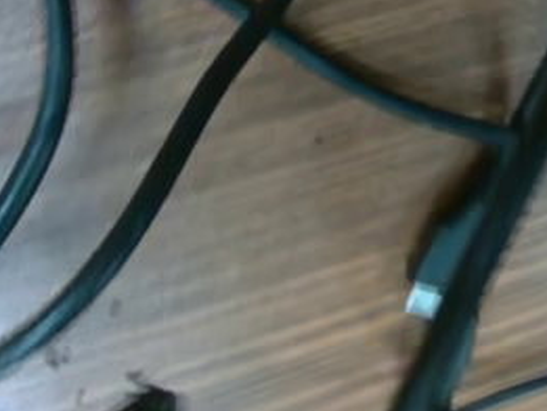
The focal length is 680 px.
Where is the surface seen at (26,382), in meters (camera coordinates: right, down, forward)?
(-0.065, 0.048, 0.206)

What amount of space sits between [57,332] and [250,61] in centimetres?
8.9

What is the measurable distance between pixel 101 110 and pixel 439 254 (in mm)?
97

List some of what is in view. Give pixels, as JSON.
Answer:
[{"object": "cables", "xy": [474, 128]}]

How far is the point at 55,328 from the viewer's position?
19.6 centimetres

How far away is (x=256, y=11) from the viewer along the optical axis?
6.39 inches

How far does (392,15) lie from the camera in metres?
0.168

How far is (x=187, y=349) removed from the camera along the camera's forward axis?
0.679ft

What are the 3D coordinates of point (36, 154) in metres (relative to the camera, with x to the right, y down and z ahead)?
(-0.052, -0.012, 0.170)

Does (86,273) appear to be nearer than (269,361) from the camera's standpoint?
Yes

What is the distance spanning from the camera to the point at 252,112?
177mm

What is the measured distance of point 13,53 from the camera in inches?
6.56

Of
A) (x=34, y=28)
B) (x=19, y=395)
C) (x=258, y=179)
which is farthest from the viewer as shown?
(x=19, y=395)

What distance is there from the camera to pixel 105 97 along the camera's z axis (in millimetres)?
172

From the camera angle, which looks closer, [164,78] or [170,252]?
[164,78]

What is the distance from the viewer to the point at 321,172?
18.6 centimetres

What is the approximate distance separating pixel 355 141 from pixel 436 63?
3.0 centimetres

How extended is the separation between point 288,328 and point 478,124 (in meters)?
0.082
